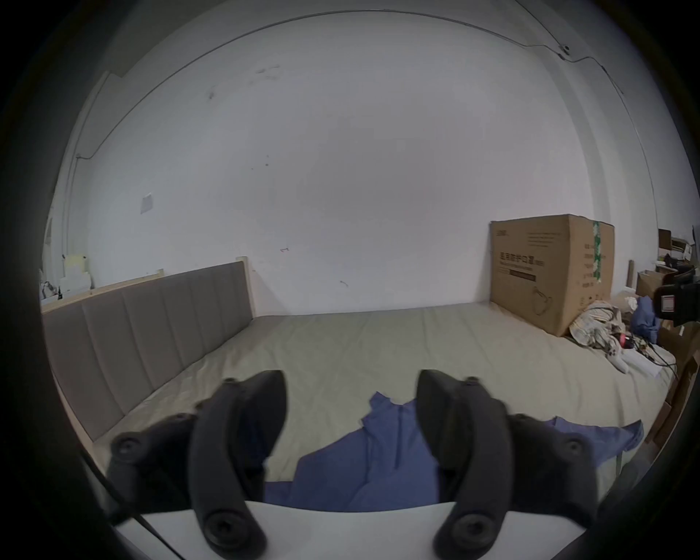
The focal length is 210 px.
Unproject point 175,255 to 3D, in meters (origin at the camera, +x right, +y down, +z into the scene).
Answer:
(-1.338, -0.196, 1.196)

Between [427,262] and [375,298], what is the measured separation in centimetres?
36.6

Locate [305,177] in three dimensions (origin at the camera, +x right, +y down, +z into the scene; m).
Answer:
(-0.260, -0.595, 1.073)

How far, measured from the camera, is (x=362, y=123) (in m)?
0.987

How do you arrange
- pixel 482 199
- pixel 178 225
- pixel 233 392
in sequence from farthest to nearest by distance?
pixel 178 225 → pixel 482 199 → pixel 233 392

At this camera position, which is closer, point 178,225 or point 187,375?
point 187,375

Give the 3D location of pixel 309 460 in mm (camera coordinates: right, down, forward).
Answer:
(-77, 337, 286)

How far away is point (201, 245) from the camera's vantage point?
1.176 meters

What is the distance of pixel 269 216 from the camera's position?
1.126 m

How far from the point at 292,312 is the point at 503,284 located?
1263 millimetres

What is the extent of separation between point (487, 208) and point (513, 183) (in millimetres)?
302

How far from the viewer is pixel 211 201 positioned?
1.121 m

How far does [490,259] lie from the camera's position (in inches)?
43.06

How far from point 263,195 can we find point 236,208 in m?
0.201

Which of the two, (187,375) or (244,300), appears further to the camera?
(244,300)

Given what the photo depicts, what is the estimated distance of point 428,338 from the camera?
756mm

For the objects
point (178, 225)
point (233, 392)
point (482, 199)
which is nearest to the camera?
point (233, 392)

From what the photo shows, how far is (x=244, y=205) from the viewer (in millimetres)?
1119

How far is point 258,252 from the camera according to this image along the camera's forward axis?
45.92 inches

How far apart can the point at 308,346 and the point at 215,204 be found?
3.654 feet

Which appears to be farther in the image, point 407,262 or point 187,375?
point 407,262

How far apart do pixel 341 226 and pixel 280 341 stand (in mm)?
677

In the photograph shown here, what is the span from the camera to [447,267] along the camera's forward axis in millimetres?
1119
